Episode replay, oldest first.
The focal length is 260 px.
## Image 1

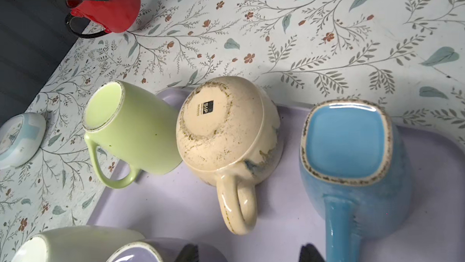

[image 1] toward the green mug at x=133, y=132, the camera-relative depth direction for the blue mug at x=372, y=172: farther
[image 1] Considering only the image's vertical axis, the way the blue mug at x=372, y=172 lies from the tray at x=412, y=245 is up.
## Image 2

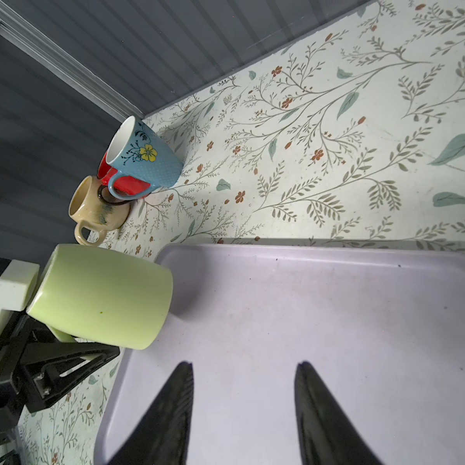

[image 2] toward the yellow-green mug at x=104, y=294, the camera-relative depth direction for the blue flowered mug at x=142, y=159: closer
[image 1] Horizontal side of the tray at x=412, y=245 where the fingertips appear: left
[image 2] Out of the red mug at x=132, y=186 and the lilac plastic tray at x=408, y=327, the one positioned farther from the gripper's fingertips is the red mug.
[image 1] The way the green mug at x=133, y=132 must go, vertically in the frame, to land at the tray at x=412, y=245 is down.
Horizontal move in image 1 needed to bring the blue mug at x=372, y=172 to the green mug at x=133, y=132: left.
